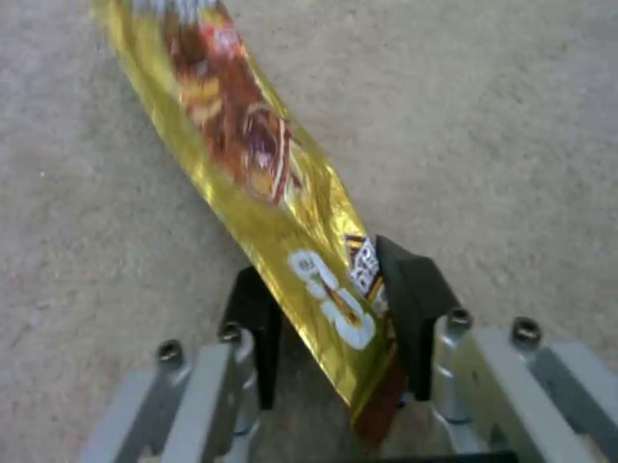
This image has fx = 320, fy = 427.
What's the z-distance of the spot at pixel column 550, row 114 from the camera (inches)? Round it. -> It's roughly 6in from the lens.
What's the z-distance of the spot at pixel column 172, row 134 from the camera (inches)? Round it. -> It's roughly 5in from the lens.
What's the z-distance of the spot at pixel column 159, row 56 from the camera (inches)? Round it. -> It's roughly 5in from the lens.
What's the z-distance of the spot at pixel column 338, row 136 from the camera (inches)? Round it. -> It's roughly 6in from the lens.
What's the z-distance of the spot at pixel column 221, row 42 from the camera (inches)? Round it. -> It's roughly 5in from the lens.
What's the z-distance of the spot at pixel column 325, row 205 from the camera (inches)? Round it. -> It's roughly 5in from the lens.
how far away is the spot at pixel column 338, row 136 from the spot at pixel column 325, row 205
Measure in inches. Round it. -> Looks like 2in.
How far does the spot at pixel column 51, row 68 lie from the point of view of this shot (inches)? Round it. -> Somewhere near 7in.
